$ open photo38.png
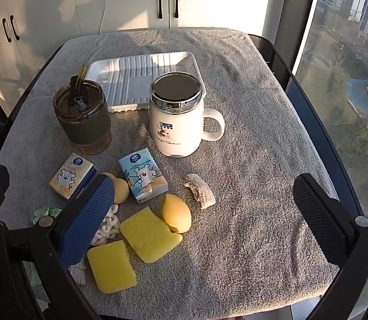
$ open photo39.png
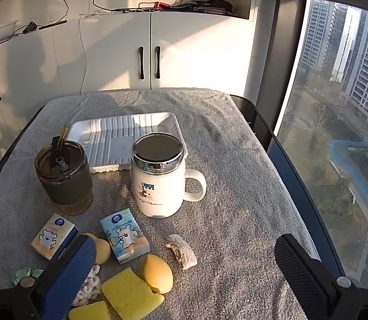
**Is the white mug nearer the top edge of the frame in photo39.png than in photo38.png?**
no

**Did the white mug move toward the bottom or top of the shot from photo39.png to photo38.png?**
top

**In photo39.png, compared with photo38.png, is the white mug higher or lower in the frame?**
lower

